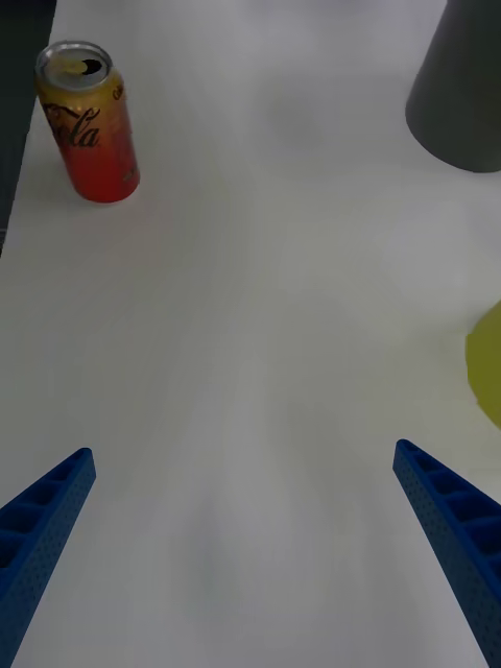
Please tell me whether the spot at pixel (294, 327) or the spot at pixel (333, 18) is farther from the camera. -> Probably the spot at pixel (333, 18).
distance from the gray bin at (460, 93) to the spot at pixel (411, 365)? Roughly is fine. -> approx 12 inches
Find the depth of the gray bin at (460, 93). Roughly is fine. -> Close to 17 inches.
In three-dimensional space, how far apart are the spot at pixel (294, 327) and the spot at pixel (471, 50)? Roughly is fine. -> I'd say 13 inches.
